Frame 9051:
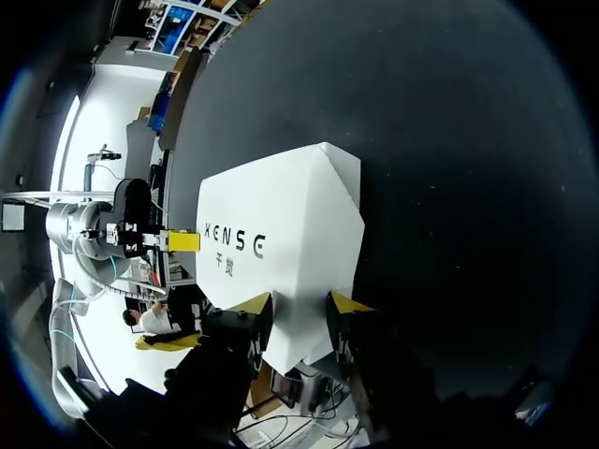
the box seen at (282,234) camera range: 0.11 meters
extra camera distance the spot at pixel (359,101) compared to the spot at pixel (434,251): 0.03 meters
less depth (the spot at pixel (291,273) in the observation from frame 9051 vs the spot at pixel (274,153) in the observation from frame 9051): the spot at pixel (291,273) in the observation from frame 9051
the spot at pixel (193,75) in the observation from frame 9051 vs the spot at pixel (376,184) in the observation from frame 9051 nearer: the spot at pixel (376,184) in the observation from frame 9051
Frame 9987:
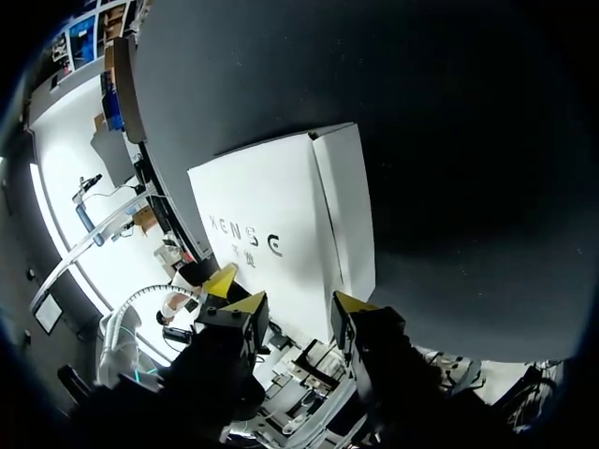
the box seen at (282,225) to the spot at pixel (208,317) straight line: 0.06 meters
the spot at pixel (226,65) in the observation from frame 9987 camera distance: 0.13 meters
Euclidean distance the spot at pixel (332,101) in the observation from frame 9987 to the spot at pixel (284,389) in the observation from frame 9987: 6.35 meters
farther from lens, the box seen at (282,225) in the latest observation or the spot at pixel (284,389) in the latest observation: the spot at pixel (284,389) in the latest observation
